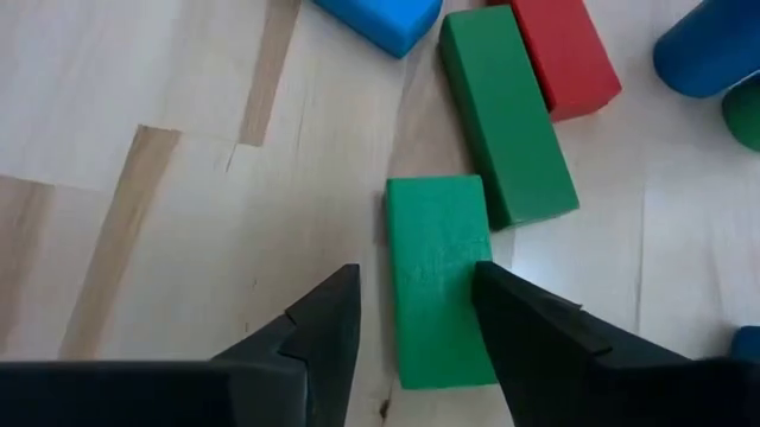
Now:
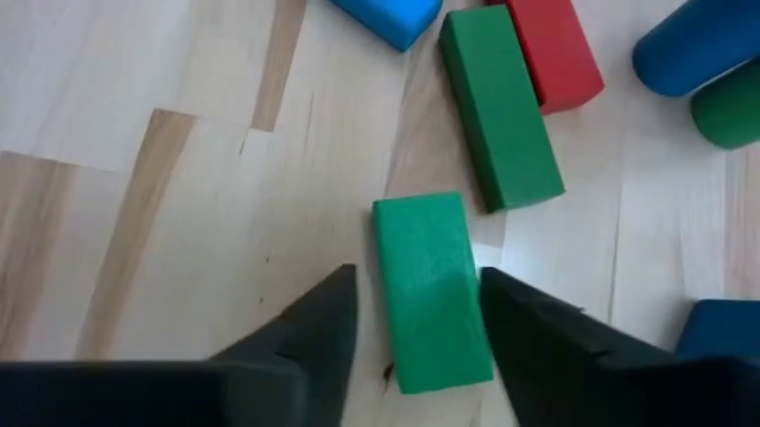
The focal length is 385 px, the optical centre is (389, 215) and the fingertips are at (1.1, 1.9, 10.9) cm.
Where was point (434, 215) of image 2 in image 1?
[448, 198]
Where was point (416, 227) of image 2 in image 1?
[428, 210]
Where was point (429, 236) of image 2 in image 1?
[442, 223]
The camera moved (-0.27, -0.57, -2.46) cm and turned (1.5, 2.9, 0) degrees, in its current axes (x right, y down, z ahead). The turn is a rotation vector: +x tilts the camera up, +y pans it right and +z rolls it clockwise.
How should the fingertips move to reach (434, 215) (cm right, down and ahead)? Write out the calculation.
Same point in image 1: (448, 198)
Lens distortion: small
Without the rotation = (448, 198) rotated by (-1.5, -2.9, 0) degrees = (428, 208)
Parallax in y = 208 - 215 = -7 px, too small to triangulate
Depth by eye ≈ 12.5 cm
Right of the camera = (x - centre x) · depth / focal length = (434 - 389) · 12.5 / 385 = 1.5 cm
Down from the camera = (y - centre y) · depth / focal length = (215 - 215) · 12.5 / 385 = 0.0 cm
Offset = (right, down, depth) - fingertips = (1.5, 0.0, 12.5) - (1.1, 1.9, 10.9) = (0.4, -1.9, 1.6) cm
Would the fingertips close on that exact spot? no
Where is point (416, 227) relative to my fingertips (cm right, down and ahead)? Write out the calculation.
Same point in image 1: (428, 210)
Lens distortion: small
Without the rotation = (428, 210) rotated by (-1.5, -2.9, 0) degrees = (408, 220)
Parallax in x = 408 - 416 = -8 px, too small to triangulate
Depth by eye ≈ 12.4 cm
Right of the camera = (x - centre x) · depth / focal length = (416 - 389) · 12.4 / 385 = 0.9 cm
Down from the camera = (y - centre y) · depth / focal length = (227 - 215) · 12.4 / 385 = 0.4 cm
Offset = (right, down, depth) - fingertips = (0.9, 0.4, 12.4) - (1.1, 1.9, 10.9) = (-0.2, -1.5, 1.5) cm
Would the fingertips close on that exact spot? no
